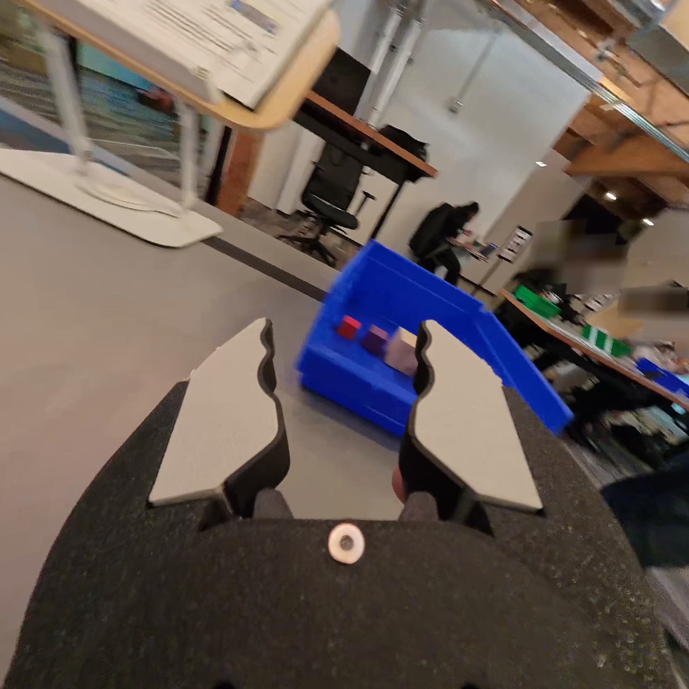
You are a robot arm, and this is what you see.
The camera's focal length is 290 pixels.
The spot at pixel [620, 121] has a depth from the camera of 450.5 centimetres.
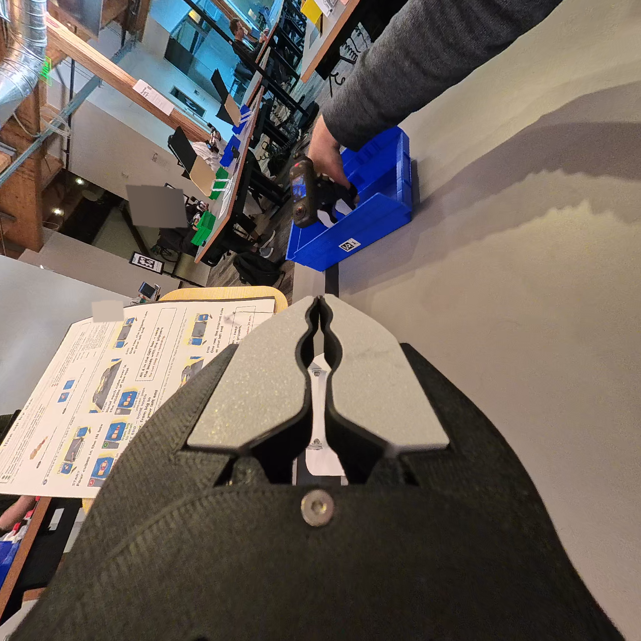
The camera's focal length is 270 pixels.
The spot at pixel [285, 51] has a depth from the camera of 468.3 centimetres.
